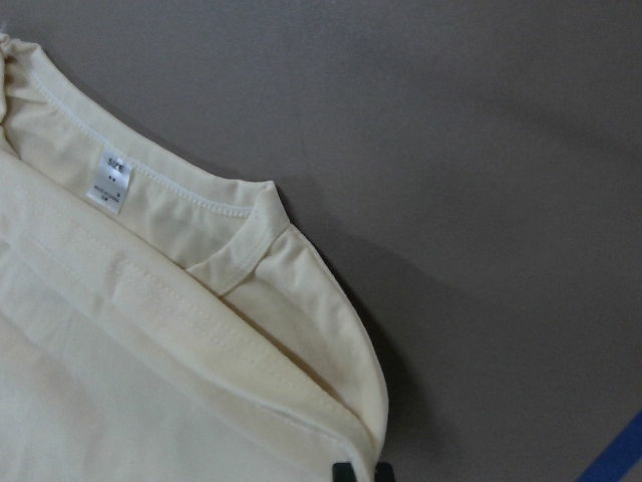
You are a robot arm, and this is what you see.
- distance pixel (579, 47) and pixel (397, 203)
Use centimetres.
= 8.6
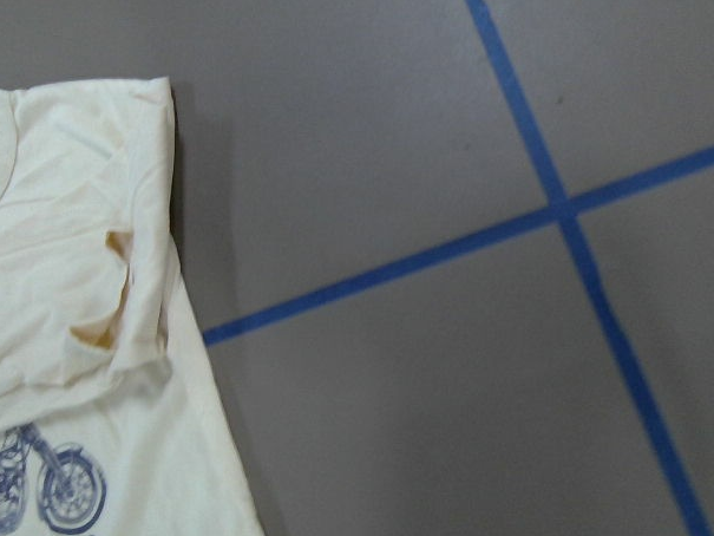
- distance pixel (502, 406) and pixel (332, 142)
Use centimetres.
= 17.6
